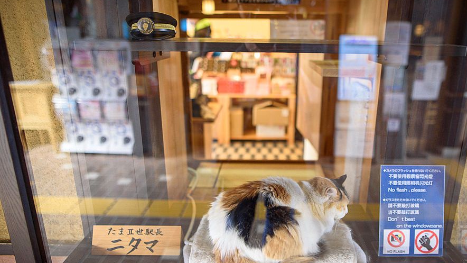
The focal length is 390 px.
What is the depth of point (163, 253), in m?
1.219
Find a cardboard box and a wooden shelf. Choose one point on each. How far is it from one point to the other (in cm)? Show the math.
Cardboard box: at (270, 114), depth ≈ 368.5 cm
Wooden shelf: at (257, 46), depth ≈ 122.2 cm
Difference across the image ≈ 9.1 cm
Depth difference = 368.5 - 122.2 = 246.3 cm
Distance = √(difference across the image² + depth difference²) = √(9.1² + 246.3²) = 246.5 cm
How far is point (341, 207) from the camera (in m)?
1.305
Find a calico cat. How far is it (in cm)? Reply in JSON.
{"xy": [277, 227], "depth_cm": 115.0}
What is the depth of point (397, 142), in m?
1.390
